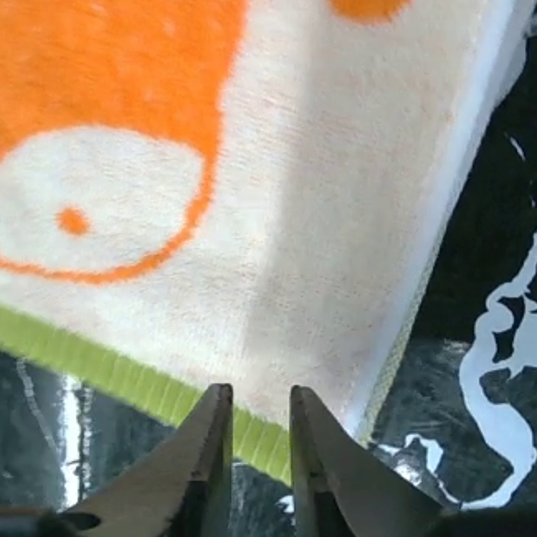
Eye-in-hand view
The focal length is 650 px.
How big is the sideways gap from the hand to the towel at 152,149, and which way?
1. left by 2.6 centimetres
2. right by 2.6 centimetres
1
Tell me the along-axis distance from the gripper's tips to the towel at 152,149.
1. 10.2 centimetres
2. 5.1 centimetres
3. 2.5 centimetres
4. 20.4 centimetres
2
